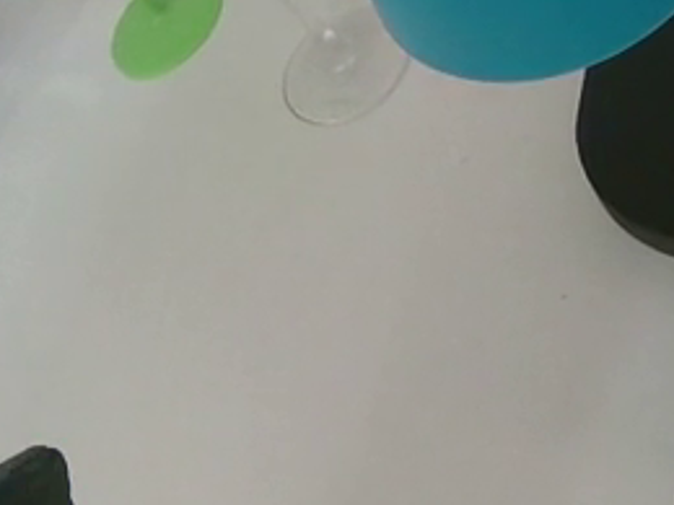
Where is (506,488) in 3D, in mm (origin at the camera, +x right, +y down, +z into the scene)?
(62, 86, 361)

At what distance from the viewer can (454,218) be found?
429 millimetres

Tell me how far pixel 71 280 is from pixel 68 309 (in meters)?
0.02

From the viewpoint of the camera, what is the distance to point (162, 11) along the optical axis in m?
0.59

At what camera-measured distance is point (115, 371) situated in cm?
48.4

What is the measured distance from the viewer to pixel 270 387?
17.14 inches

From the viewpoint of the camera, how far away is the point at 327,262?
452 mm

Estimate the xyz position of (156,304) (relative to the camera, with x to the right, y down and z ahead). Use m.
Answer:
(-0.086, 0.026, 0.492)

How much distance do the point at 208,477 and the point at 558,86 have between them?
0.734 feet

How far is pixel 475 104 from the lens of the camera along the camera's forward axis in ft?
1.48

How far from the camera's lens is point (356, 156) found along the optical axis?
47.3 centimetres

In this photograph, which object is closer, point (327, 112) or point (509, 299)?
point (509, 299)

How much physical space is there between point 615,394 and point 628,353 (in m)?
0.02

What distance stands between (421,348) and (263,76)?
0.625 ft

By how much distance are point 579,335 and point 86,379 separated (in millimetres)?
243

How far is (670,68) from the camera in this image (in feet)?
1.29

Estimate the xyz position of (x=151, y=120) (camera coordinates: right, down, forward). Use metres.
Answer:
(-0.098, -0.069, 0.556)

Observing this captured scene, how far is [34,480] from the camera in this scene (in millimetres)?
133

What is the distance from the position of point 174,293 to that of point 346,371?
111 mm
